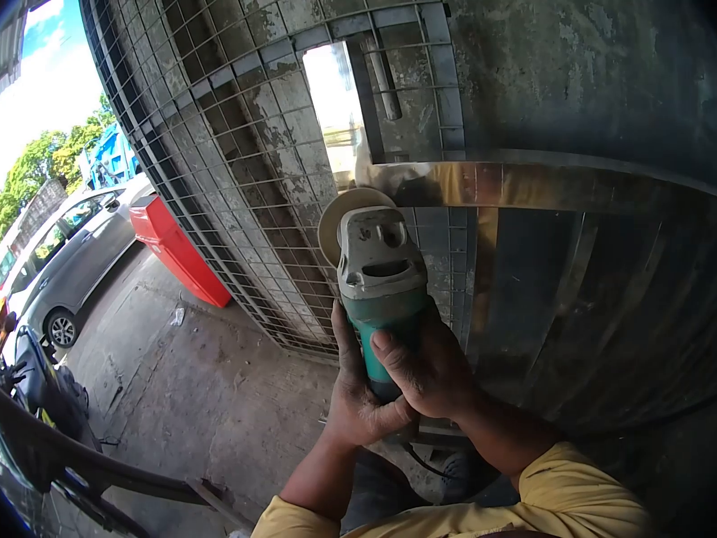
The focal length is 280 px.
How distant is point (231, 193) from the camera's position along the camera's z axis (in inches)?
23.13

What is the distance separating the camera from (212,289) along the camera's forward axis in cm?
126.7

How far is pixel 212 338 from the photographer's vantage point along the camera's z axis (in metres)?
1.28

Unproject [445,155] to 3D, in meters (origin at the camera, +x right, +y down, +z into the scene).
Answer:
(0.113, -0.146, 0.322)

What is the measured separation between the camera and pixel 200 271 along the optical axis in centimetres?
118.6

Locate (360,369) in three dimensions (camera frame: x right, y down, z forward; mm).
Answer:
(2, 96, 254)

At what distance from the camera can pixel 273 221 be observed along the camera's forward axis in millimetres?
654

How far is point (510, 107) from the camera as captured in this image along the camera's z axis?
0.34 meters

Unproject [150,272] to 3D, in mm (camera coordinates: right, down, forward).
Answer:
(-1776, 51, 1873)

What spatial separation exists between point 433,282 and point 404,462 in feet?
1.99

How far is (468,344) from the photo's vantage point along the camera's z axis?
41.0cm

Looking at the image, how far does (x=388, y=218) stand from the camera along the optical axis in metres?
0.23

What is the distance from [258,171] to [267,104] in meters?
0.17

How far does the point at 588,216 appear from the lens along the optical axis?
0.22 meters
